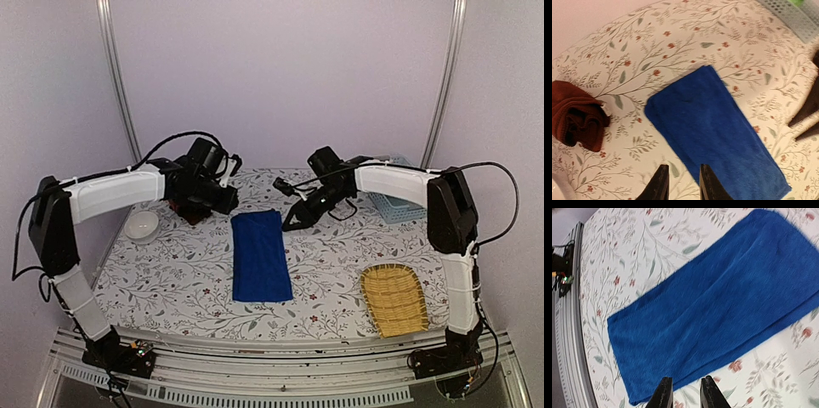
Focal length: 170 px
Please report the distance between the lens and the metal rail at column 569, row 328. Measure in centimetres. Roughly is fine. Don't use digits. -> thirty-five centimetres
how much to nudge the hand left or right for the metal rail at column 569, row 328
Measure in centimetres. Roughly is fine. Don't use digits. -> thirty centimetres to the left
